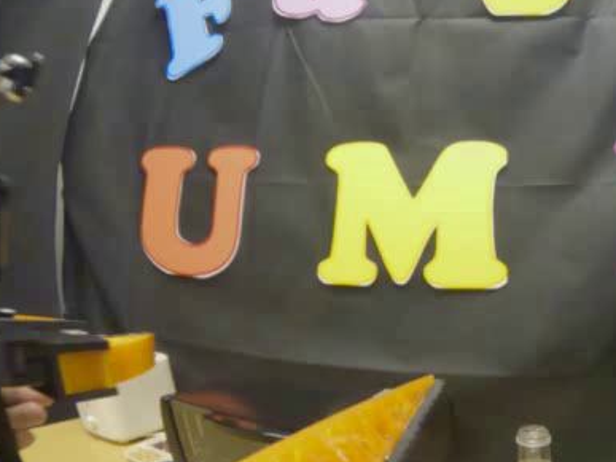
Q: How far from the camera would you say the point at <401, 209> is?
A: 95.1 cm
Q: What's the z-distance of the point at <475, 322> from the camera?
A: 86.1 cm
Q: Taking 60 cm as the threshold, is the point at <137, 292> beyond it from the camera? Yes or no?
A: yes
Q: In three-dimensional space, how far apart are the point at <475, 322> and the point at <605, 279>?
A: 24.9 cm
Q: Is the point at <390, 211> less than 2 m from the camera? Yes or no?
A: yes
